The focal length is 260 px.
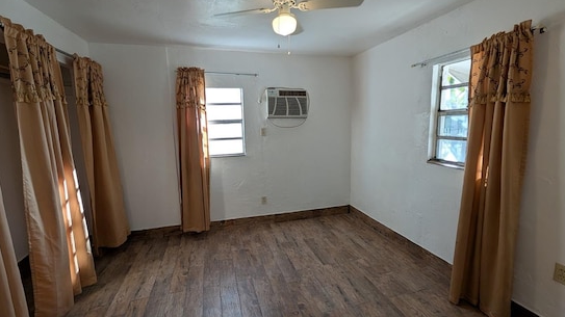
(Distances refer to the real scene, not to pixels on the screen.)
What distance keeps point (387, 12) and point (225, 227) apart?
2.98 meters

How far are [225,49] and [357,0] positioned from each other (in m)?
1.99

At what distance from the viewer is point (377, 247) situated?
283 centimetres

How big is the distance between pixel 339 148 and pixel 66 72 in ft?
11.0

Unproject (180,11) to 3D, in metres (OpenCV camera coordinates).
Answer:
(-0.82, -1.18, 2.02)

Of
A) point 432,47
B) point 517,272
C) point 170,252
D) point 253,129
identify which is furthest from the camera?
point 253,129

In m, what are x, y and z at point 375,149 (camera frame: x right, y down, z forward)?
(1.18, -0.12, 3.27)

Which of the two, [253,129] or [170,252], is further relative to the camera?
[253,129]

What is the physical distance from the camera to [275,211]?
3594 millimetres

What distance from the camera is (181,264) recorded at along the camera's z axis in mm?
2561

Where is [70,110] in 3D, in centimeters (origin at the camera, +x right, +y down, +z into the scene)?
(-224, -51, 266)

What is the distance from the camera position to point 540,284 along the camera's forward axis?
1.67 meters

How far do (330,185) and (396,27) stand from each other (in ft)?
7.11

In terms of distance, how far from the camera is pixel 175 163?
3.13 meters

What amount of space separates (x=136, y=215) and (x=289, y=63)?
107 inches

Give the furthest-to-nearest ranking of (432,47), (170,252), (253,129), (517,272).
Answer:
1. (253,129)
2. (170,252)
3. (432,47)
4. (517,272)

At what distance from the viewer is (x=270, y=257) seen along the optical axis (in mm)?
2686

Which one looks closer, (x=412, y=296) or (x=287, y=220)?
(x=412, y=296)

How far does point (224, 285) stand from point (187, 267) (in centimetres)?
50

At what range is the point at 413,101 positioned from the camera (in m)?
2.61

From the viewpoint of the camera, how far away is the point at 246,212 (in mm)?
3474

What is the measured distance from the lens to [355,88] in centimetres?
358

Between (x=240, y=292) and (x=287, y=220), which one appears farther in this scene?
(x=287, y=220)
